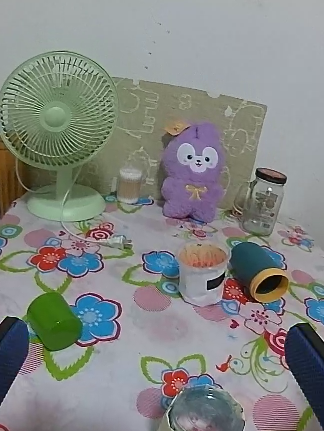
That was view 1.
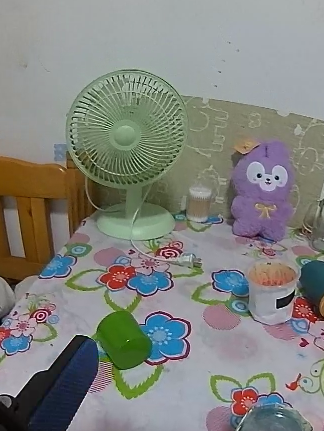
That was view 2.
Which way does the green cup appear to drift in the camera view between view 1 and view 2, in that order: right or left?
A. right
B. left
A.
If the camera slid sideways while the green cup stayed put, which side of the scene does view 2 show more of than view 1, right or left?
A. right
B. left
B.
